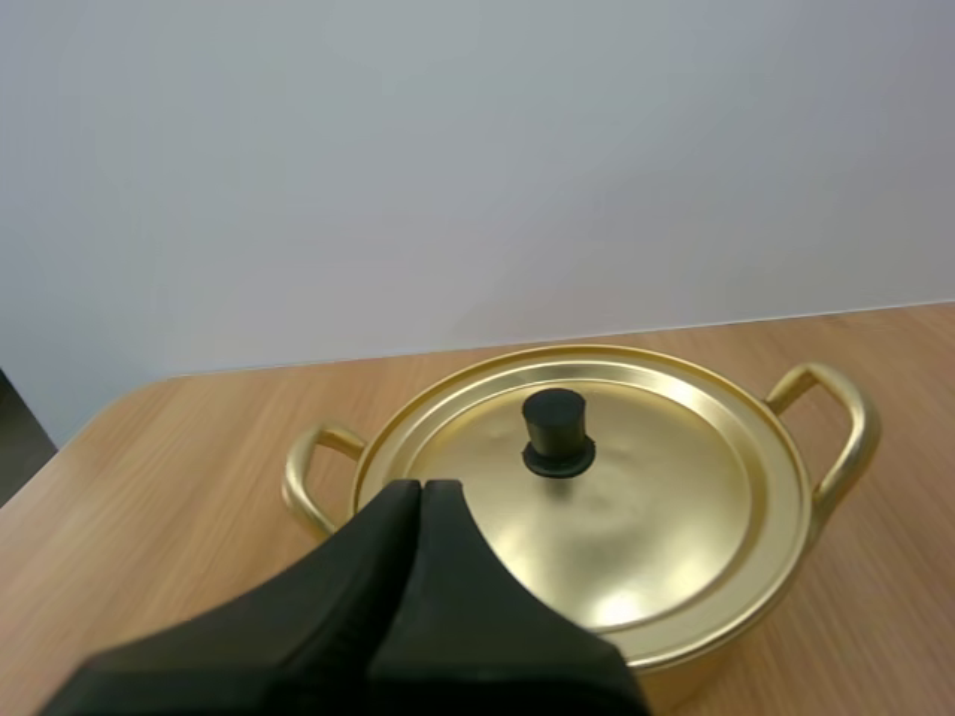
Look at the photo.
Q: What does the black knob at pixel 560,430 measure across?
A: 2.1 centimetres
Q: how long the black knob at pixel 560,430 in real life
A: 3.3 centimetres
